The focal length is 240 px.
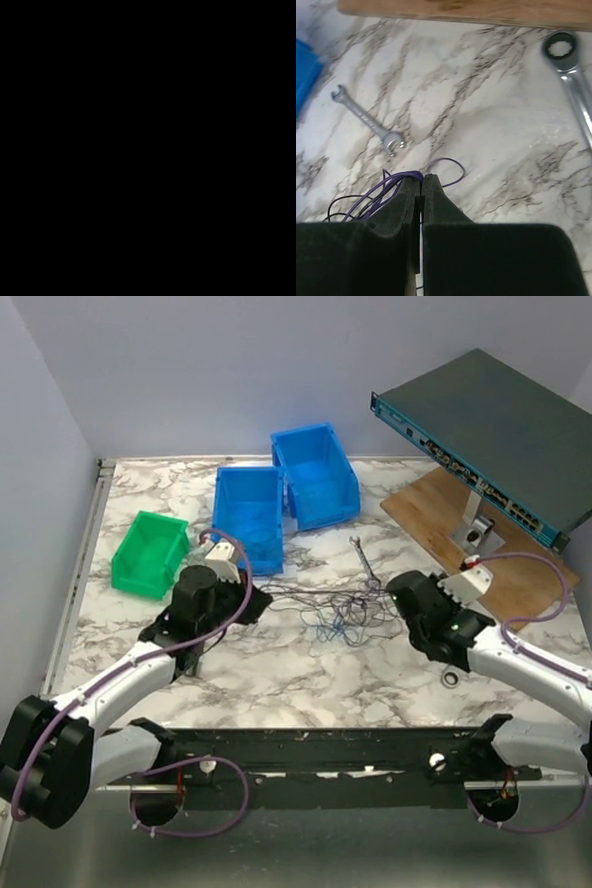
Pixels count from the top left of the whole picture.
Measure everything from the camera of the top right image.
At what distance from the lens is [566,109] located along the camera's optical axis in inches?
8.82

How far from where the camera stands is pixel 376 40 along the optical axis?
324mm

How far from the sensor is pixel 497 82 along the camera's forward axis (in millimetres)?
252

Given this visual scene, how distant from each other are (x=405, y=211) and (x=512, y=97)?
19.2 centimetres

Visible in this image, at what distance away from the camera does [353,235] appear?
1.31 inches

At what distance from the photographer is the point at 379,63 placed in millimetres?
318

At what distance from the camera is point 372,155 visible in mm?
307

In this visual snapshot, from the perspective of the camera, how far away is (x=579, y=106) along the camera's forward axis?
21.6 cm

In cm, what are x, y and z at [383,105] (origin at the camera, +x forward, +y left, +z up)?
(30.8, 7.7, 5.5)

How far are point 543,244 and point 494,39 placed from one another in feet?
0.864

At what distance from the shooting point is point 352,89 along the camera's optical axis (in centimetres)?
33.2

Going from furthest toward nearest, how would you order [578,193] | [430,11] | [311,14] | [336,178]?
[311,14]
[336,178]
[430,11]
[578,193]

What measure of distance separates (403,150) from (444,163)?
5.6 cm

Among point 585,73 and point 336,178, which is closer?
point 585,73

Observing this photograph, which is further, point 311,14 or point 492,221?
point 311,14

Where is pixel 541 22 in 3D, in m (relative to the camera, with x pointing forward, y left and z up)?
(0.232, -0.093, 0.119)

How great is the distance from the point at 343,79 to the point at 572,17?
0.941ft
